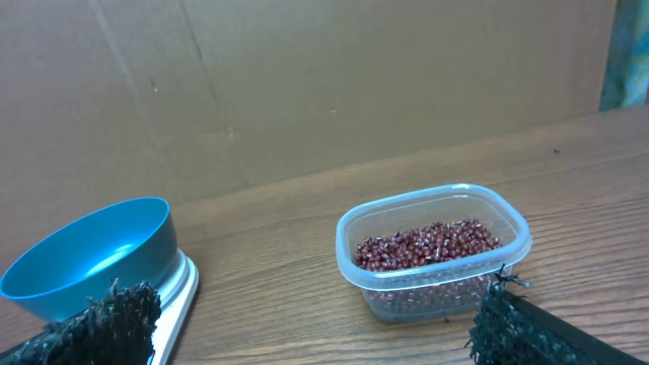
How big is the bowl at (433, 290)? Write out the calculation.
Actual span: about 15.2 cm
Edges: (340, 272), (530, 232)
Apparent span = sqrt((530 - 340)^2 + (272 - 232)^2) = 194 px
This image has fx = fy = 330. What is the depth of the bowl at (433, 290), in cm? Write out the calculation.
Distance = focal length * actual span / apparent span = 330 * 15.2 / 194 = 25.9 cm
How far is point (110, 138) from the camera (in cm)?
60.6
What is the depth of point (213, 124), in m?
0.59
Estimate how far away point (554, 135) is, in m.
0.55
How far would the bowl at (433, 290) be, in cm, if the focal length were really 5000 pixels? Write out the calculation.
Distance = focal length * actual span / apparent span = 5000 * 15.2 / 194 = 391.8 cm
